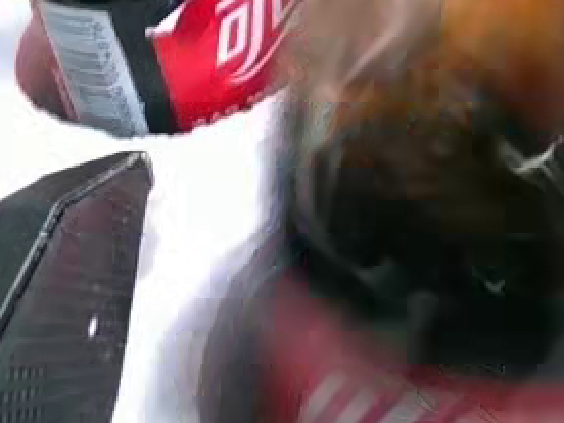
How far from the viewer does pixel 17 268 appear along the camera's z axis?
2.72 inches

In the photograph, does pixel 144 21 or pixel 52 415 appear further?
pixel 144 21

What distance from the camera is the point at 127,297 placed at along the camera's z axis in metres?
0.089

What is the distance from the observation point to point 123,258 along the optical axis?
88 millimetres

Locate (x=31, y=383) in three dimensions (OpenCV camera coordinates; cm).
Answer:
(-2.0, 1.4, 6.7)

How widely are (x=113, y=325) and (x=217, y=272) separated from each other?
2.8 cm

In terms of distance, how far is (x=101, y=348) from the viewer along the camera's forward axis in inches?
3.21

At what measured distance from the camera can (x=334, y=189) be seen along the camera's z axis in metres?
0.080

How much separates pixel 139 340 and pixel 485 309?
0.048m

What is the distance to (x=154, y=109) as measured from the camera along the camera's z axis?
0.463 ft

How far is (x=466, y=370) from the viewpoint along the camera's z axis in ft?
0.253

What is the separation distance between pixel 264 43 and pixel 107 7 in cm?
2.8

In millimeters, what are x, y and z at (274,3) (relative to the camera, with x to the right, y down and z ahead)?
(-1, -38, 144)

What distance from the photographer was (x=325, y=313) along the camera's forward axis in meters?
0.084

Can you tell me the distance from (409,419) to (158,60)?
0.273ft

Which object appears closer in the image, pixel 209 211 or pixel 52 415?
pixel 52 415

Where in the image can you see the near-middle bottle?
[493, 240]
